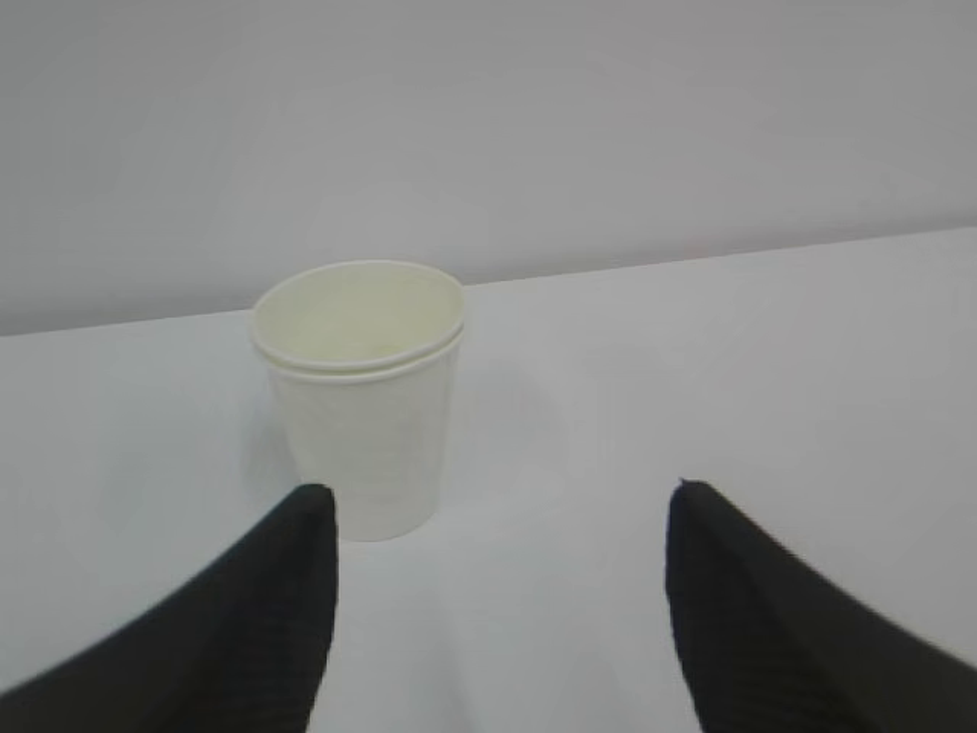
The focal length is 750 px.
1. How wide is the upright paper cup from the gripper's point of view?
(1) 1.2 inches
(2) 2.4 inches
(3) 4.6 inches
(2)
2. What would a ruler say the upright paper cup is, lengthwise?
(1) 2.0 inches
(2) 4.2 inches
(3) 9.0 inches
(2)
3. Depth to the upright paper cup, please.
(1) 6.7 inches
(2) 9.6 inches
(2)
